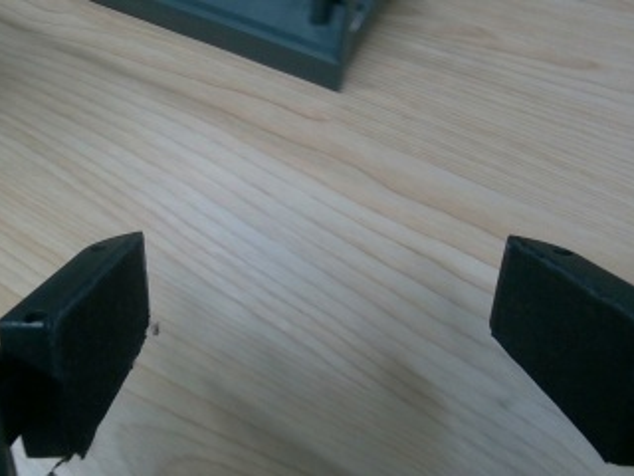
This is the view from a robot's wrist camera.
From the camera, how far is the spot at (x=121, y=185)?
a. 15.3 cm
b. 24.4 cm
a
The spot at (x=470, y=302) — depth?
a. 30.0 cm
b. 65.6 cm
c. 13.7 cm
c
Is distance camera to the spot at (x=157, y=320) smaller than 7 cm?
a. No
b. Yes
a
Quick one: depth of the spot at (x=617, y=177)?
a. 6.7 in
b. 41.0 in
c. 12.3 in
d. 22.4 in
a
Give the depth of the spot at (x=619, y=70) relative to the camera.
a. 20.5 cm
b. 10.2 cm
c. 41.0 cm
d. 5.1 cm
a
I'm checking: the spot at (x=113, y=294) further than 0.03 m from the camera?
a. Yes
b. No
a
